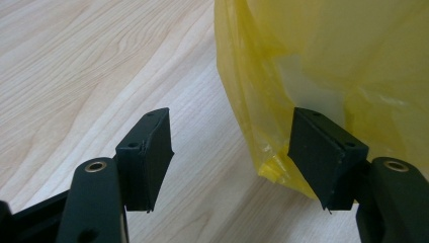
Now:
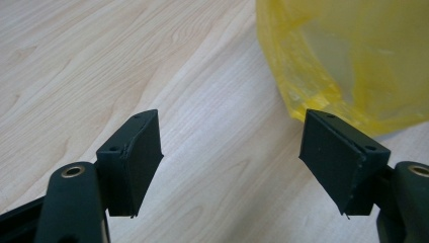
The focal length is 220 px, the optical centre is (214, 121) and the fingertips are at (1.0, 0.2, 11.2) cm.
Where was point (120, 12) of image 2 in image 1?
[55, 10]
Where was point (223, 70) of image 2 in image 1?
[180, 88]
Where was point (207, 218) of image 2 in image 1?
out of view
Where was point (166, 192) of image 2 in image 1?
out of view
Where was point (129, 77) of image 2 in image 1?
[58, 97]
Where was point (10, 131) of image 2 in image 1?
out of view
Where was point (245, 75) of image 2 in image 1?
[207, 95]
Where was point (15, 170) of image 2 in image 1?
out of view
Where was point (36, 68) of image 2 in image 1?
out of view
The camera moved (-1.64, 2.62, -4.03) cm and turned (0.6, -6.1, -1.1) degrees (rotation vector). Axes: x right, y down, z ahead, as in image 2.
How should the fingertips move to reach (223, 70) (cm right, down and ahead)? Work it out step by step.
In image 1: (180, 88)
Lens distortion: small
Without the rotation = (180, 88) rotated by (-0.6, 6.1, 1.1) degrees = (204, 90)
Shift in y = 90 - 70 = 20 px
Pixels from centre = 90 - 121 = -31 px
Depth = (focal length * move down - pixels from centre * move ahead) / shift = (220 * 2.62 - (-31) * (-4.03)) / 20 = (576.4 - 124.93) / 20 = 451.47 / 20 = 22.6 cm
Right of the camera = (x - centre x) * depth / focal length = (223 - 214) * 22.6 / 220 = 0.9 cm
Down from the camera = (y - centre y) * depth / focal length = (70 - 121) * 22.6 / 220 = -5.2 cm
Offset = (right, down, depth) - fingertips = (0.9, -5.2, 22.6) - (1.0, 0.2, 11.2) = (-0.1, -5.4, 11.4) cm
Between the fingers? no
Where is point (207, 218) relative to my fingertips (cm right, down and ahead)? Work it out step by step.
In image 1: out of view, so can't triangulate
Estimated depth ≈ 15.4 cm
Right of the camera = (x - centre x) * depth / focal length = (207 - 214) * 15.4 / 220 = -0.5 cm
Down from the camera = (y - centre y) * depth / focal length = (218 - 121) * 15.4 / 220 = 6.8 cm
Offset = (right, down, depth) - fingertips = (-0.5, 6.8, 15.4) - (1.0, 0.2, 11.2) = (-1.5, 6.6, 4.2) cm
Between the fingers? no
